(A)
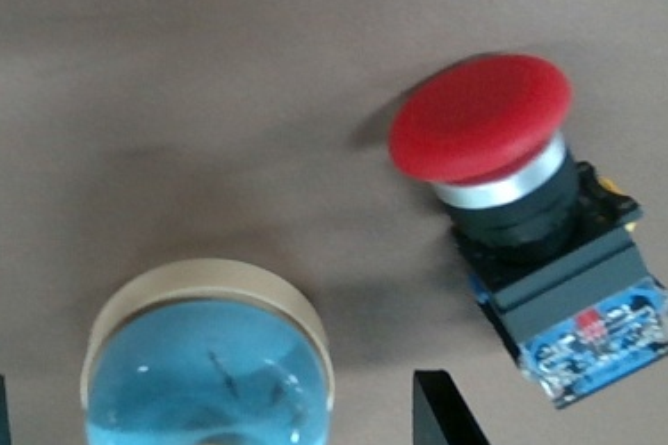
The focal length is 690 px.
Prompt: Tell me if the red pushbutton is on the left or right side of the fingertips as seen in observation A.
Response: Right

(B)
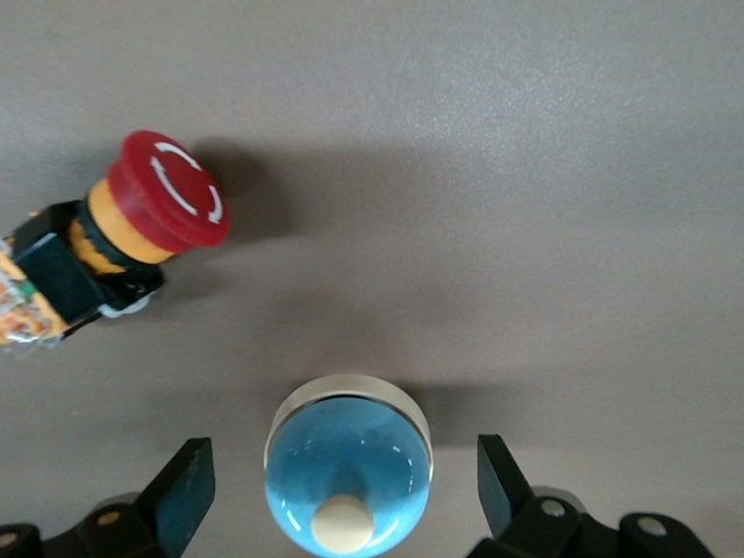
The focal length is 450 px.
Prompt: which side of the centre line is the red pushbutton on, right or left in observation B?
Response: Left

